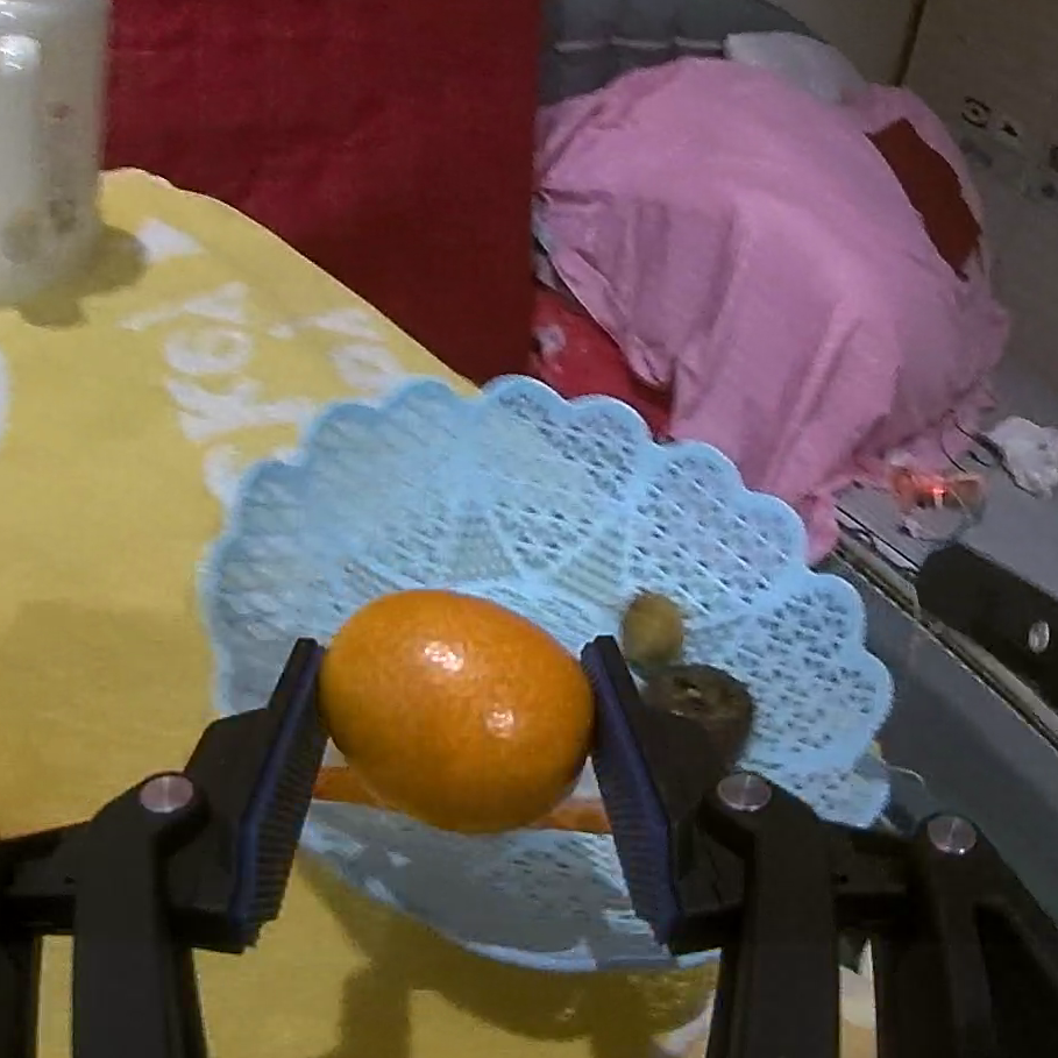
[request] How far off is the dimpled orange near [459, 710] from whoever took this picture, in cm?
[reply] 10 centimeters
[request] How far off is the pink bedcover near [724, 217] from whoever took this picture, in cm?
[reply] 103 centimeters
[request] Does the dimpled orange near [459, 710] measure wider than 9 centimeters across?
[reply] No
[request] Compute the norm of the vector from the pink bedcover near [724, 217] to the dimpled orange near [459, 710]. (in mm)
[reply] 1110 millimeters
